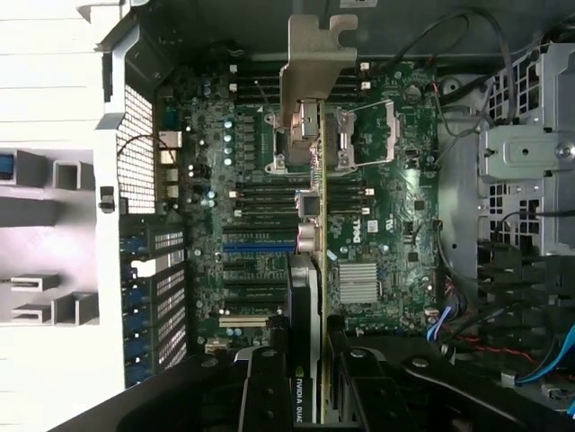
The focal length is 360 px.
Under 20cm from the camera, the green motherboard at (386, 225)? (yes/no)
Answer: No.
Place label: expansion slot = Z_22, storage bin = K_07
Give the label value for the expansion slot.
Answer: The label value for the expansion slot is Z_22.
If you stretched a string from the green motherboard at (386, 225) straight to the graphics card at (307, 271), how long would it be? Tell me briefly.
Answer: Looks like 28.0cm.
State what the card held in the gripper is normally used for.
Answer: It is normally used to process and output graphics for a computer.
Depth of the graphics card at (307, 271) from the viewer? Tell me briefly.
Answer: Close to 14.0cm.
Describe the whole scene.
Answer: A gripper holds a graphics card over the inside of a computer case. Below it is a green circuit board with slots, connectors and a silver heatsink, with cables along the right side. Part of a light-coloured surface shows on the left.
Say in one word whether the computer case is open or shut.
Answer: Open
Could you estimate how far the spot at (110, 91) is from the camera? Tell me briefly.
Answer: Looks like 26.4cm.
